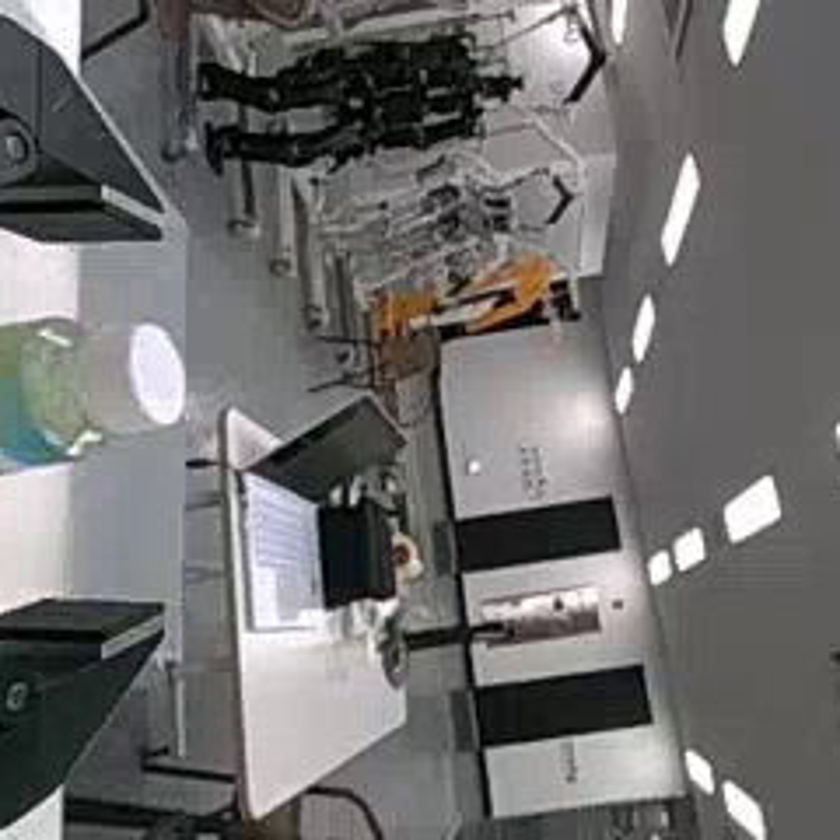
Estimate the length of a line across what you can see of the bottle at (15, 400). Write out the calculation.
Actual span ≈ 5.2 cm
Edges: (3, 326), (27, 467)
Span in pixels = √((27 - 3)² + (467 - 326)²) = 143 px
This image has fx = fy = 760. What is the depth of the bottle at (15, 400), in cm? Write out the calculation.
Depth = focal length × actual span / span in pixels = 760 × 5.2 / 143 = 27.6 cm
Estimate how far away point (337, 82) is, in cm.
307.8
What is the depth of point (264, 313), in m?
3.71
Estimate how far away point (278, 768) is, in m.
1.14
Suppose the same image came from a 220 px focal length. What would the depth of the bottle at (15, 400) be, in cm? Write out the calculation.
Depth = focal length × actual span / span in pixels = 220 × 5.2 / 143 = 8.0 cm
